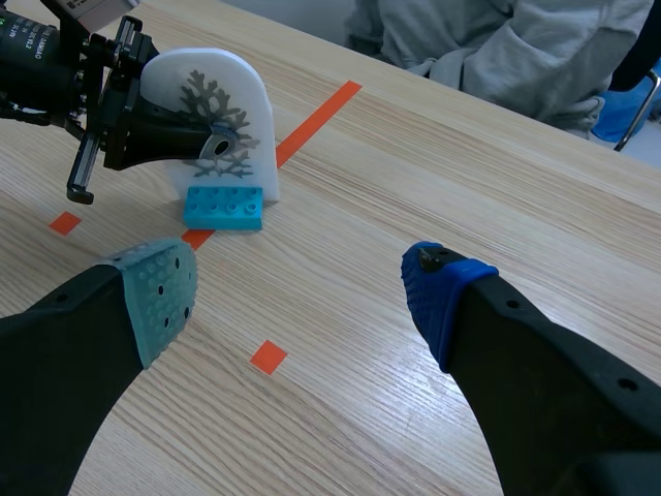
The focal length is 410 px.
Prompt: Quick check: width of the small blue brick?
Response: 38 mm

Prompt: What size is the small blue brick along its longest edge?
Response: 66 mm

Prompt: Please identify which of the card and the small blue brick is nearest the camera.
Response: the card

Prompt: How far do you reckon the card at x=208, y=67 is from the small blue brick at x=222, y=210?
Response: 120 mm

